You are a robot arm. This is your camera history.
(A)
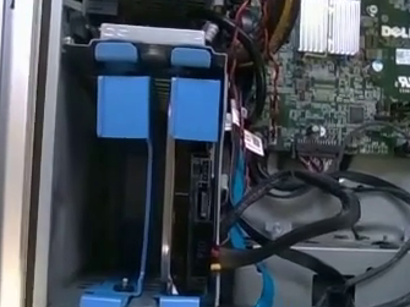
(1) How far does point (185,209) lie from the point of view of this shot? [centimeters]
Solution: ~20.6 centimetres
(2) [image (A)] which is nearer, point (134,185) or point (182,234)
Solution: Point (182,234)
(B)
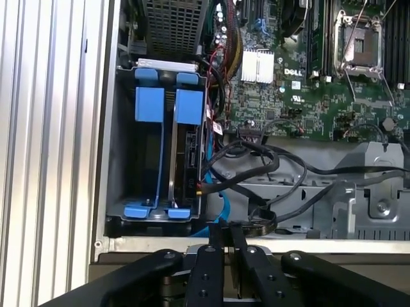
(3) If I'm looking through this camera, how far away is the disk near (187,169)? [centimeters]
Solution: ~19.8 centimetres
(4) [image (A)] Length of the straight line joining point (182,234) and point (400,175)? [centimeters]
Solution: ~22.3 centimetres
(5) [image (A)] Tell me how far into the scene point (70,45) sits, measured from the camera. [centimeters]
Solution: ~20.4 centimetres
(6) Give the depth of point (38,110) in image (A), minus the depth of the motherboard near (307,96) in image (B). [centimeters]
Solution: -16.6 centimetres
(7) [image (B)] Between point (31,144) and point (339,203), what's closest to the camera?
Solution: Point (339,203)
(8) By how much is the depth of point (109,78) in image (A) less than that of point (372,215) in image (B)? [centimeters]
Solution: 7.2 centimetres
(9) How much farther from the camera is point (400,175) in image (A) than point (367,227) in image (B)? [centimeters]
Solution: 8.7 centimetres
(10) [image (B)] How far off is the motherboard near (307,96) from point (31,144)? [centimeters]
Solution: ~37.4 centimetres
